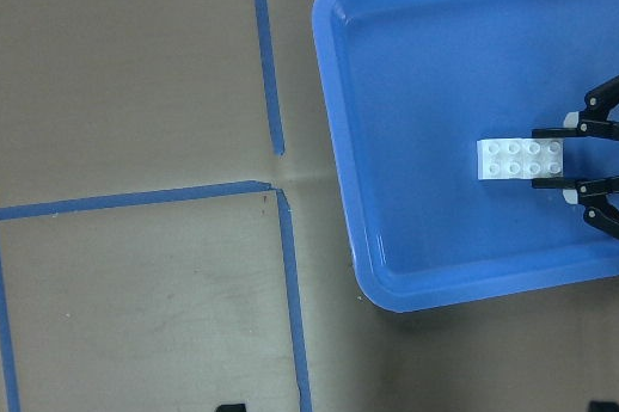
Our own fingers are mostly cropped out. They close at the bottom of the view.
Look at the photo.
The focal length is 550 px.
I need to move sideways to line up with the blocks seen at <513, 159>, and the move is 9.5 centimeters right.
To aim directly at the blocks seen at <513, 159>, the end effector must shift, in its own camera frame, up.
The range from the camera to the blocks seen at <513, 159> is 43.8 centimeters.
